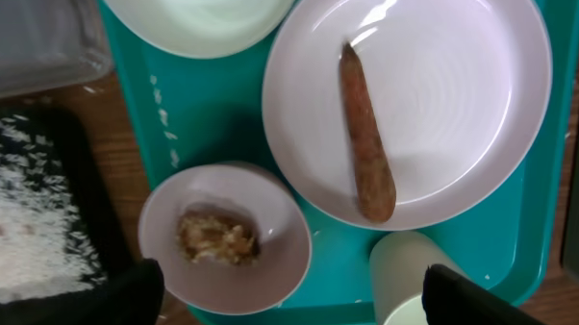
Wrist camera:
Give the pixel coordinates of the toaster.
There isn't a toaster in this view.
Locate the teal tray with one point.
<207, 106>
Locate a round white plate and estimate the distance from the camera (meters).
<438, 97>, 0.22 m
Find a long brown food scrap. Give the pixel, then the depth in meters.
<365, 136>, 0.22 m
